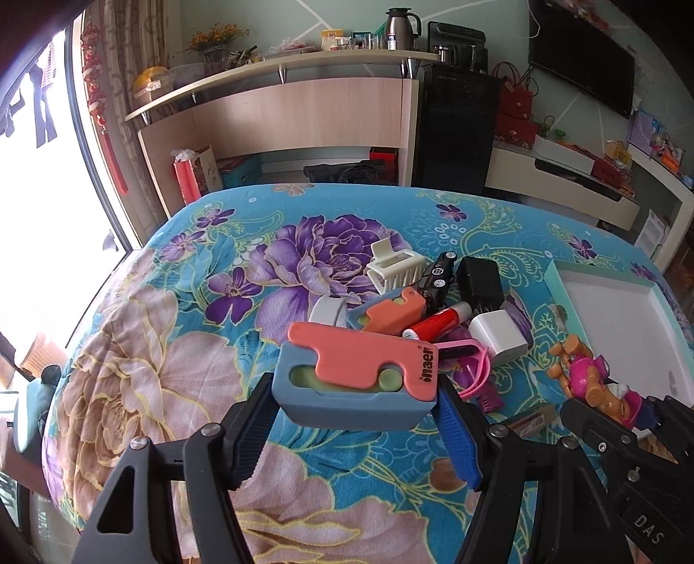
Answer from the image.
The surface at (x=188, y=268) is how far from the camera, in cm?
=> ~28.8 cm
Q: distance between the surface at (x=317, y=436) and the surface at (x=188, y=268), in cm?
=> ~25.6 cm
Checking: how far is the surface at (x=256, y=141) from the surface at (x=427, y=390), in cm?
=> ~158.6 cm
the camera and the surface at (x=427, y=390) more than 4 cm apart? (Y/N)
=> Y
